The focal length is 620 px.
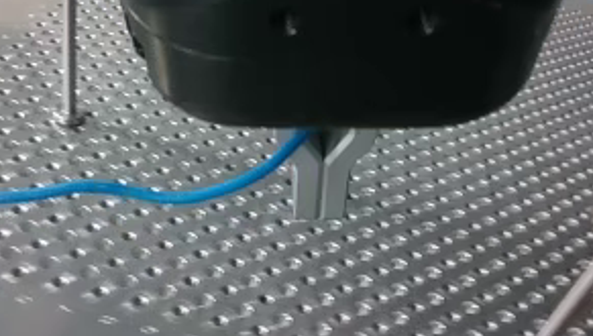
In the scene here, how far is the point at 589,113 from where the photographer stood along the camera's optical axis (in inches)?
22.20

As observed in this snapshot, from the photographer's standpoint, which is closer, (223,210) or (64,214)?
(64,214)

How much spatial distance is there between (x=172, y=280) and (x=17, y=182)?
4.35 inches

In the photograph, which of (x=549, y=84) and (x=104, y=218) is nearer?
(x=104, y=218)

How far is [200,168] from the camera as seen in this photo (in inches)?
15.41

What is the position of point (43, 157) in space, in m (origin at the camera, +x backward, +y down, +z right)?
(-0.366, -0.006, -0.151)

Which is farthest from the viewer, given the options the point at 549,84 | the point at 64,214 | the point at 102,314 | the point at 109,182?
the point at 549,84

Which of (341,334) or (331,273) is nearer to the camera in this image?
(341,334)

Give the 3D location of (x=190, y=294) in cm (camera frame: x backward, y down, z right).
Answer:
(-31.1, 6.4, -5.4)

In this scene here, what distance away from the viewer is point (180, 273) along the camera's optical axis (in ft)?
1.050

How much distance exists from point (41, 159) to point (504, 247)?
28.8 cm

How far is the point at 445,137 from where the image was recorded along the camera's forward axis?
480 mm

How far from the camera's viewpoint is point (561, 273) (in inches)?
15.13

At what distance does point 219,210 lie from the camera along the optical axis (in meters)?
0.364

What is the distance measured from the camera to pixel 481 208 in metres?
0.420

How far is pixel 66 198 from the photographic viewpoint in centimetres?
34.4

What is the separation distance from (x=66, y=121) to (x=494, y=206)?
0.288 meters

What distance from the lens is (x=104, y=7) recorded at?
21.04 inches

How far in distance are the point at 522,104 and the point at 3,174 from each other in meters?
0.420

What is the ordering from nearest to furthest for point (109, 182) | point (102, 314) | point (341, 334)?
point (102, 314), point (341, 334), point (109, 182)

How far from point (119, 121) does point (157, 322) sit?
0.168 meters

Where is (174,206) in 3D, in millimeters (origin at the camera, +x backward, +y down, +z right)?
(-358, 23, -71)

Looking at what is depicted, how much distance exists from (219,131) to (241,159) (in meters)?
0.033
